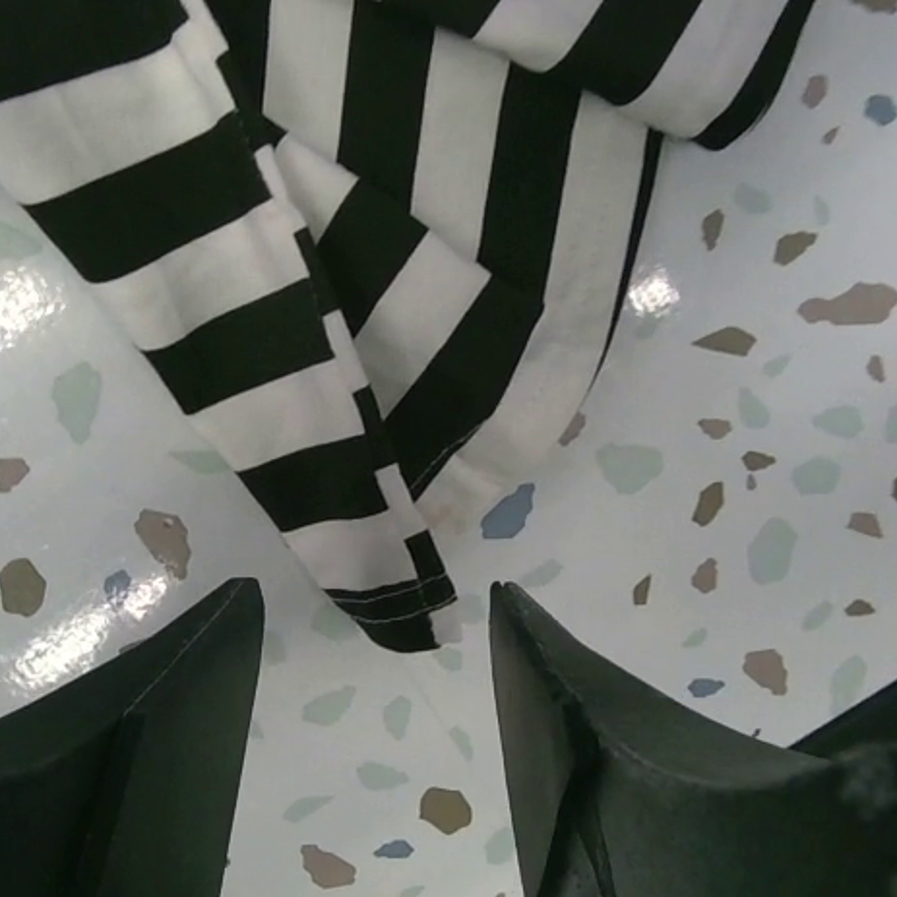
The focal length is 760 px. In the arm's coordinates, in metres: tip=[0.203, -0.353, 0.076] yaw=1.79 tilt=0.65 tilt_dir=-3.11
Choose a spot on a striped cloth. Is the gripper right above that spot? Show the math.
Striped cloth: at (357, 221)
Spot straight below the gripper: (355, 532)
Error right in the picture: about 0.001 m
Error up in the picture: about 0.075 m
Picture right, in the arm's axes = (cos(yaw), sin(yaw)) = (cos(1.79), sin(1.79)) = (-0.217, 0.976)
Picture up, in the arm's axes = (-sin(yaw), cos(yaw)) = (-0.976, -0.217)
Move = error right * picture right + error up * picture up = 0.001 * (-0.217, 0.976) + 0.075 * (-0.976, -0.217) = (-0.073, -0.015) m
Goal = tip + move = (0.203, -0.353) + (-0.073, -0.015) = (0.130, -0.368) m
Length of the move = sqrt((-0.073)^2 + (-0.015)^2) = 0.075 m
Lined up (within 0.02 m)? 0.075 >= 0.02, so no
